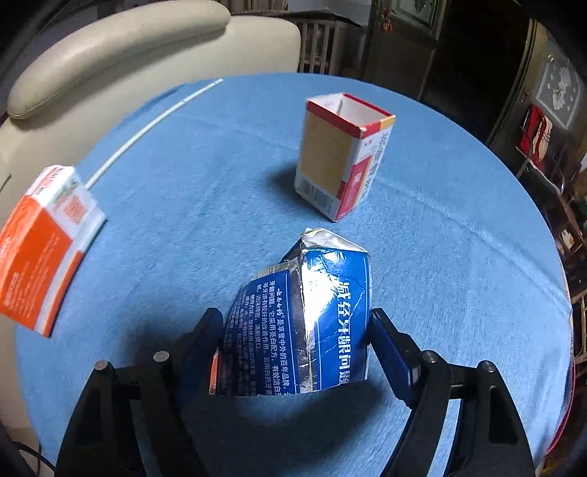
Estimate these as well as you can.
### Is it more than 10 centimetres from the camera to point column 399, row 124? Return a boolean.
True

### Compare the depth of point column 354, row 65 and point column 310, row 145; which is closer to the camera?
Point column 310, row 145

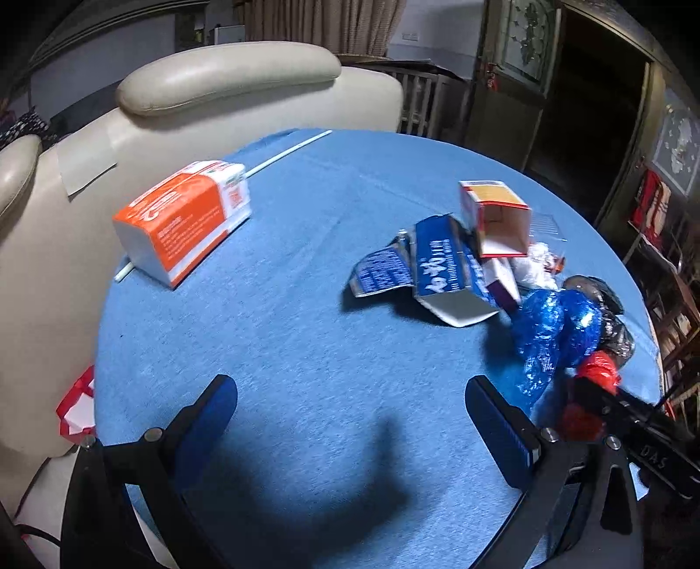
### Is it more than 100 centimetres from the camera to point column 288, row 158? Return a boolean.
False

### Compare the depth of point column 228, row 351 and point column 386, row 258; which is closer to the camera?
Point column 228, row 351

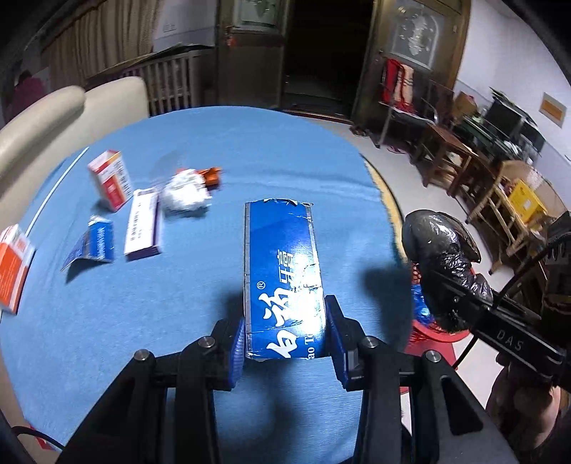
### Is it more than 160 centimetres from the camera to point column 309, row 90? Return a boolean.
True

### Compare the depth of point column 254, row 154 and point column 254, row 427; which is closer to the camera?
Point column 254, row 427

